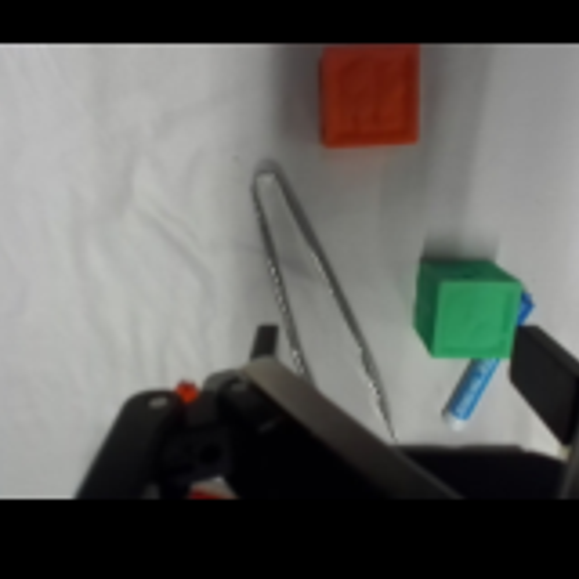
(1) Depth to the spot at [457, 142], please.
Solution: Roughly 30.1 centimetres
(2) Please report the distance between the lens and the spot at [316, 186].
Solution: Roughly 31.3 centimetres
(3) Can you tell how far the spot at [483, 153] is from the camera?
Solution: Roughly 30.3 centimetres
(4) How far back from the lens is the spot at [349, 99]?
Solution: Roughly 25.0 centimetres
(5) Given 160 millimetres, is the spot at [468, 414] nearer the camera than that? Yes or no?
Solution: No
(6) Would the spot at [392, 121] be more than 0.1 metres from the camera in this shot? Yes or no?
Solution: Yes
